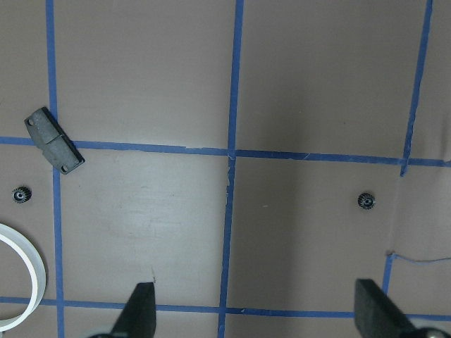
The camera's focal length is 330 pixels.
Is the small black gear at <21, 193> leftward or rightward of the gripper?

left

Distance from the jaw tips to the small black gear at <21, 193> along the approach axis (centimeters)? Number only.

23.9

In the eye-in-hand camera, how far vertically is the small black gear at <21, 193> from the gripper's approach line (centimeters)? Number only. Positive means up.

0.1

